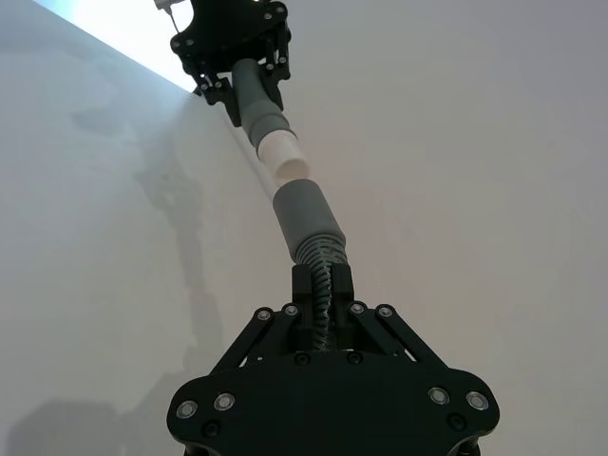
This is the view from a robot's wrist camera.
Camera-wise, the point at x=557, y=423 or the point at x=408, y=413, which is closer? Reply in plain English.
The point at x=408, y=413 is nearer the lens.
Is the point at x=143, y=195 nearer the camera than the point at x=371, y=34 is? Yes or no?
Yes
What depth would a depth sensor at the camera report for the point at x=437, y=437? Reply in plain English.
9.0 centimeters or so.
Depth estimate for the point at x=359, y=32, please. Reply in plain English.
Estimated at 68.9 centimeters.
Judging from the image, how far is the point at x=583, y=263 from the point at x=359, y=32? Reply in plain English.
approx 52.9 centimeters
